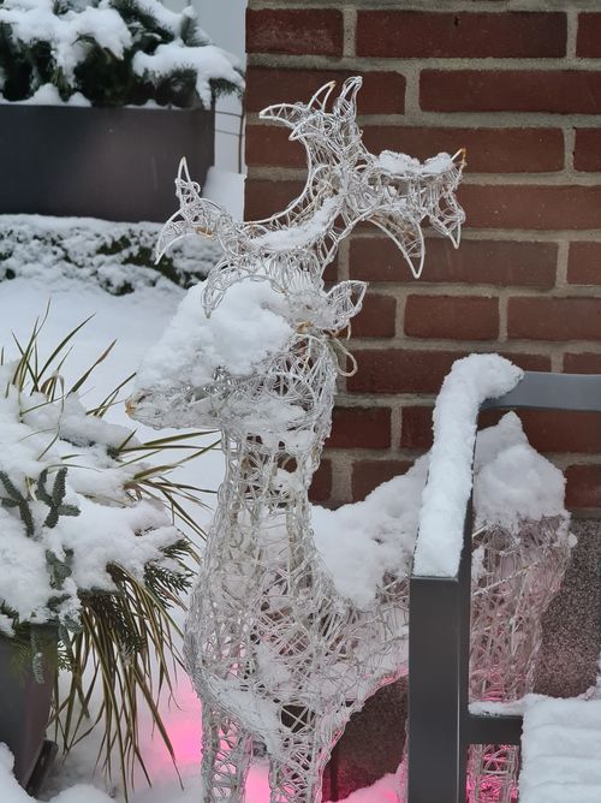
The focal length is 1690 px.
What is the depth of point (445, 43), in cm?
167.6
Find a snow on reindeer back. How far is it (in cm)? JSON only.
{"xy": [400, 499], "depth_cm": 165.3}
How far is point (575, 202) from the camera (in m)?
1.693
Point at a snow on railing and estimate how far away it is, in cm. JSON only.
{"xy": [454, 458], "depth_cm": 137.1}
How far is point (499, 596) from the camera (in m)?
1.570
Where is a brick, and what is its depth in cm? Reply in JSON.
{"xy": [460, 34], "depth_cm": 167.4}
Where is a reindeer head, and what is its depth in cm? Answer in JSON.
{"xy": [286, 278], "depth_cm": 142.0}
